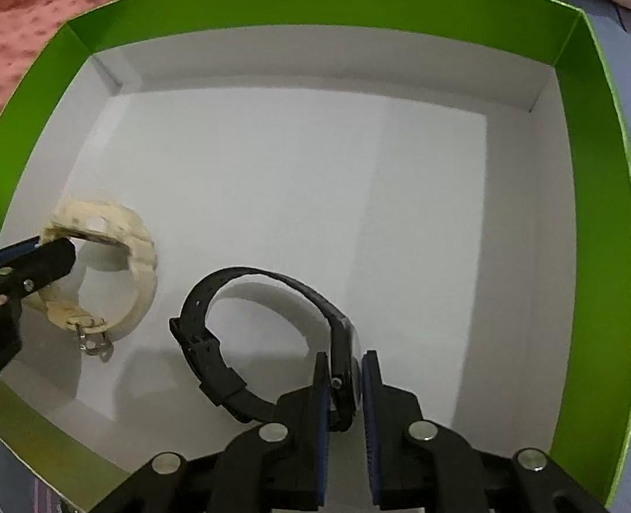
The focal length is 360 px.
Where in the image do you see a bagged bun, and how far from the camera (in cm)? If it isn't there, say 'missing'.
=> missing
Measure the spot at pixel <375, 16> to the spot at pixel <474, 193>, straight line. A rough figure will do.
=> 9 centimeters
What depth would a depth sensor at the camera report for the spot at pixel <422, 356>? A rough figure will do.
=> 13 centimeters
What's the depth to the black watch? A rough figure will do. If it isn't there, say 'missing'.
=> 15 centimeters
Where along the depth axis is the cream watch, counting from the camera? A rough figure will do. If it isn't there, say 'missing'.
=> 13 centimeters
